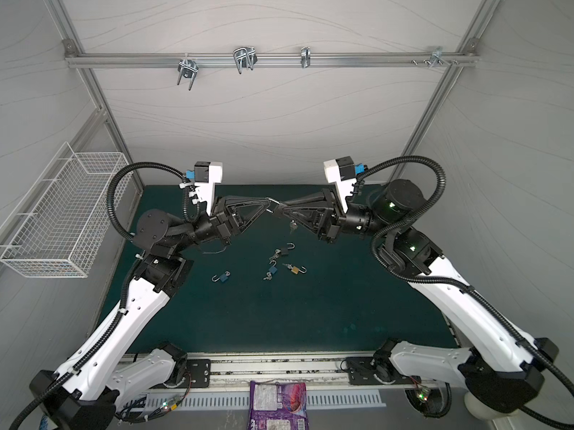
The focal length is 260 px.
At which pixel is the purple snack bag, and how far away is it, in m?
(270, 403), 0.688 m
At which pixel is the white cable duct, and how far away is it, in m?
(193, 402), 0.713 m
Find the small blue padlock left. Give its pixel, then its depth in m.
(215, 278), 0.939 m
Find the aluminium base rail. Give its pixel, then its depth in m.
(227, 370), 0.765 m
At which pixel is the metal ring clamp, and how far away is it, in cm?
(304, 57), 79.4 cm
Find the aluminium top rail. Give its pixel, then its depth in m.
(72, 59), 0.782 m
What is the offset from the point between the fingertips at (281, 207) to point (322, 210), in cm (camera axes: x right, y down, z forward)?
6.8, 0.6, -3.3
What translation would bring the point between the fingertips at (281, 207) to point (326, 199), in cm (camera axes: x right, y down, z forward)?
7.9, -1.4, -1.7
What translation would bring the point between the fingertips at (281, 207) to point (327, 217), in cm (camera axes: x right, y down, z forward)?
7.9, 1.8, -2.7
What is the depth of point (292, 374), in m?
0.765
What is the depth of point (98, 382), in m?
0.393
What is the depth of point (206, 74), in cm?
87.4
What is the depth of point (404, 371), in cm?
62.2
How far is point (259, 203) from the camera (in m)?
0.481
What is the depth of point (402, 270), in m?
0.452
